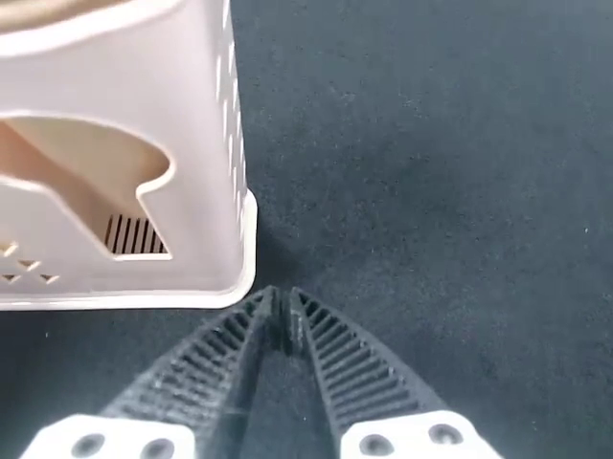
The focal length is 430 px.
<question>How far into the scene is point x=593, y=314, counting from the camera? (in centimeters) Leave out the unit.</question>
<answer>19.8</answer>
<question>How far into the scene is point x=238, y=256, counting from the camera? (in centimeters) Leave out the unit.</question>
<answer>18.4</answer>
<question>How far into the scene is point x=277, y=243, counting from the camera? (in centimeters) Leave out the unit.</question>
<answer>21.2</answer>
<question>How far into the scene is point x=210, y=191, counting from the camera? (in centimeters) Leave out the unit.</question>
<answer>13.6</answer>
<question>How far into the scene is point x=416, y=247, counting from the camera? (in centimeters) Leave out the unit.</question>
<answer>21.2</answer>
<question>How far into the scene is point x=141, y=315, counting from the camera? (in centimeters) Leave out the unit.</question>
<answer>19.4</answer>
